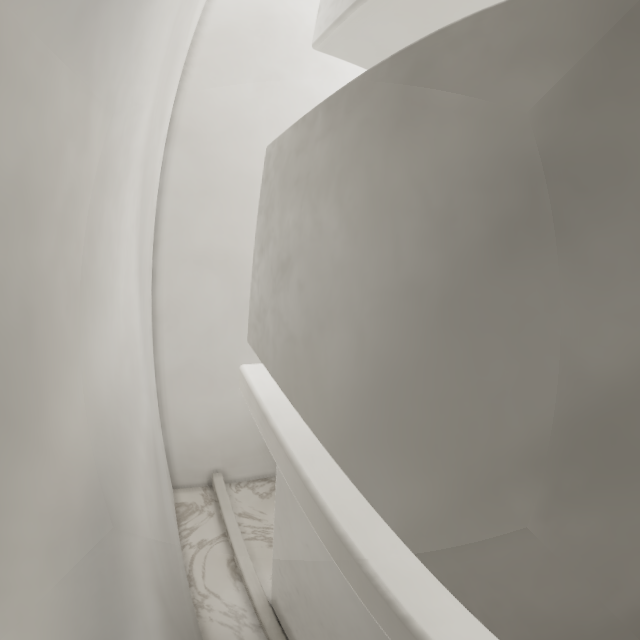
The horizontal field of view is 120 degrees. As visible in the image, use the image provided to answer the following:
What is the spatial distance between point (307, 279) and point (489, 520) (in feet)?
0.70

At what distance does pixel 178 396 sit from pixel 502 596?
3.919 ft

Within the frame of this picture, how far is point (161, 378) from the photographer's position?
1031mm

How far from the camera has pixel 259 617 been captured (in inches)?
23.75

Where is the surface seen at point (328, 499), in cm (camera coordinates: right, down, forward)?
(0.8, 16.5, 24.9)

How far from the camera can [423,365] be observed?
0.14m

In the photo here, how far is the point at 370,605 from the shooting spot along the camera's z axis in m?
0.16

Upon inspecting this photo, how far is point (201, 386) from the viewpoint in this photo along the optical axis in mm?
1111

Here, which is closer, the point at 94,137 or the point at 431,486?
the point at 431,486

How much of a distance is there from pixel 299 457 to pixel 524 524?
0.26m

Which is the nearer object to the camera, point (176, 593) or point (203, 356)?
point (176, 593)

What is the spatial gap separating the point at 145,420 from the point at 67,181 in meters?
0.63

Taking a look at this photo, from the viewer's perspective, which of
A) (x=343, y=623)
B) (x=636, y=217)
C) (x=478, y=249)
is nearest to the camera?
(x=636, y=217)

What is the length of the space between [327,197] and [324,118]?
80 millimetres

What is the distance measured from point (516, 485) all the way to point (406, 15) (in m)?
0.48

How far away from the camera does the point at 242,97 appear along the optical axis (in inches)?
34.41

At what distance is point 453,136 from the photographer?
0.11 meters

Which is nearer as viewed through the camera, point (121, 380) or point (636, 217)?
point (636, 217)

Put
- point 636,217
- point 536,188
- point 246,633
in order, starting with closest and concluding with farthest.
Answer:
point 636,217
point 536,188
point 246,633

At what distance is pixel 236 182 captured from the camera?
0.97 metres

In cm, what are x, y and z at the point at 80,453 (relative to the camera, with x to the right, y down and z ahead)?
(-19.0, 10.6, 17.5)

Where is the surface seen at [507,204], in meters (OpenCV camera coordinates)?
(0.071, -0.044, 0.095)

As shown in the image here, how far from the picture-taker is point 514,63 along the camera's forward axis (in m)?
0.08
